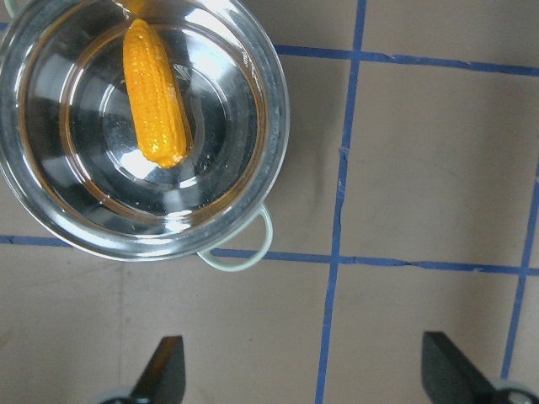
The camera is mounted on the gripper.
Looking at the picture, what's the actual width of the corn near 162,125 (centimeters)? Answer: around 4.4 centimeters
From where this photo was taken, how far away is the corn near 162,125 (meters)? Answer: around 0.350 meters
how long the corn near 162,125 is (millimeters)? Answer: around 136 millimeters
